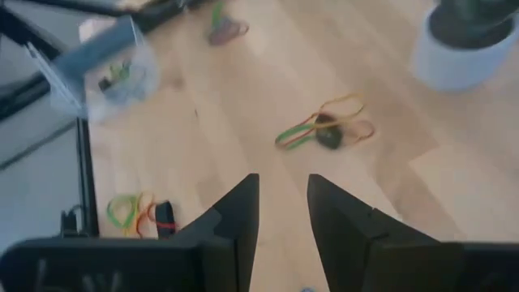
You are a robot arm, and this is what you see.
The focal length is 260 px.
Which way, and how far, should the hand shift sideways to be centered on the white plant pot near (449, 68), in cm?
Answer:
Right by 22.6 cm.
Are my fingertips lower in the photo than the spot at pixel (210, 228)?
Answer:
No.
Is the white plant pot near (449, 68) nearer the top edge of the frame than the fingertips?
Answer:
Yes.
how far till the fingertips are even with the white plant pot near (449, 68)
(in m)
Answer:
Roughly 0.238 m.
